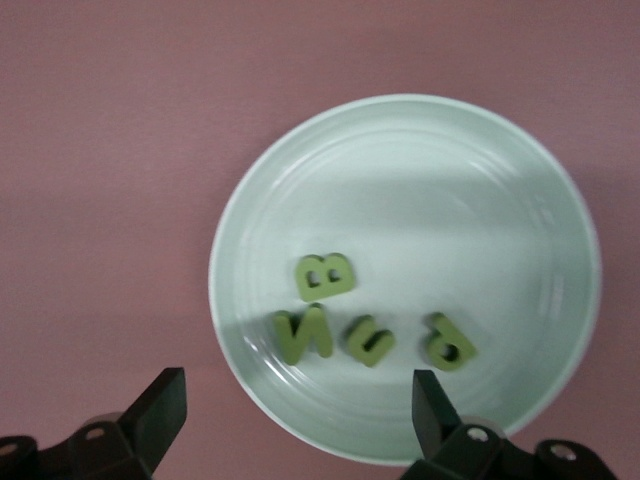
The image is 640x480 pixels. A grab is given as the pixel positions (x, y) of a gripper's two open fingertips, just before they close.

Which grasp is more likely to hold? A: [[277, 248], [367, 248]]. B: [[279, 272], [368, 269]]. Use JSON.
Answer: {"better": "B", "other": "slips"}

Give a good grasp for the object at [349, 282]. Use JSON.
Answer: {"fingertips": [[279, 276], [368, 274]]}

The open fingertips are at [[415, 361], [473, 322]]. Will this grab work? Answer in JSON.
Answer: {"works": true}

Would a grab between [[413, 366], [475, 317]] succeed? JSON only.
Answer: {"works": true}

